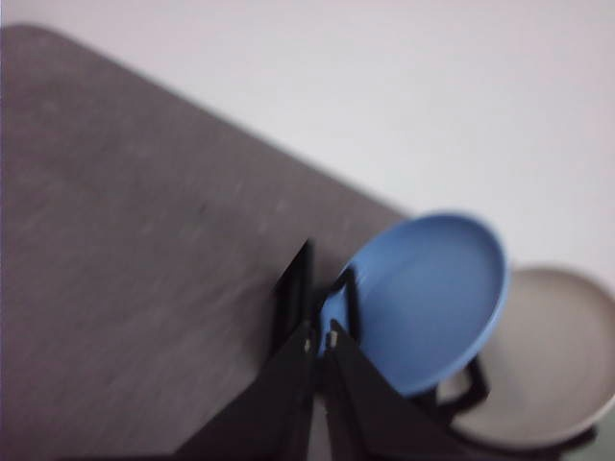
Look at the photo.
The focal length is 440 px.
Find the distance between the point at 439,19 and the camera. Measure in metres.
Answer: ~0.655 metres
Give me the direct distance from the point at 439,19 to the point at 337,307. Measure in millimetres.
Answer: ~481 millimetres
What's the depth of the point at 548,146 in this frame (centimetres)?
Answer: ~74.0 centimetres
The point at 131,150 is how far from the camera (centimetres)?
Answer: ~60.9 centimetres
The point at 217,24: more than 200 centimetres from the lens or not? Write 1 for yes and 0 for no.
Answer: 0
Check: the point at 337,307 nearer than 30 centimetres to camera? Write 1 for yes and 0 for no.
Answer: 0
